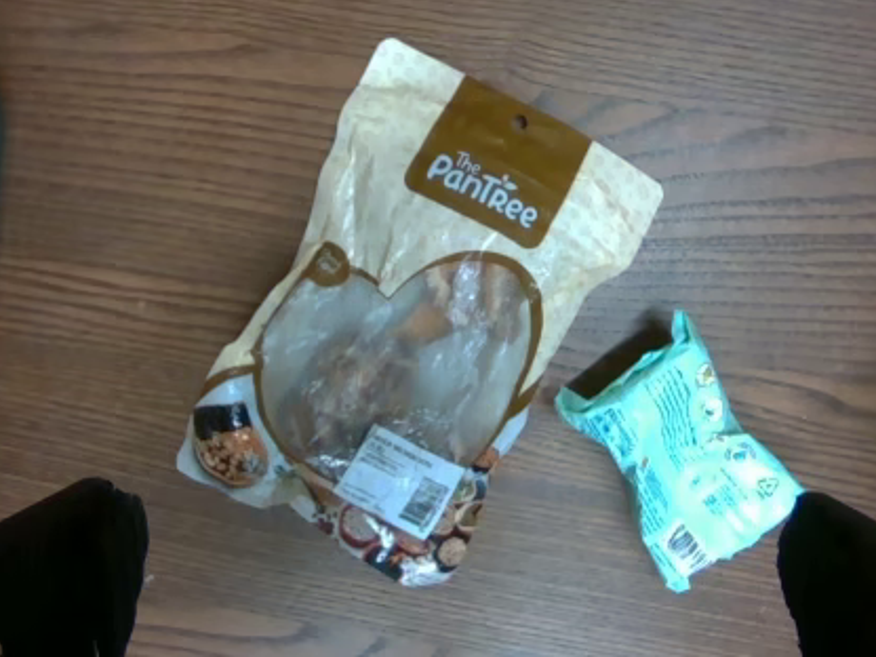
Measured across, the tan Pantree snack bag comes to 13 centimetres.
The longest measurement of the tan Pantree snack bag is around 22 centimetres.
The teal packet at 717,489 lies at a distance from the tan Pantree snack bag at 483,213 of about 16 centimetres.
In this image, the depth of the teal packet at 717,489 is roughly 31 centimetres.
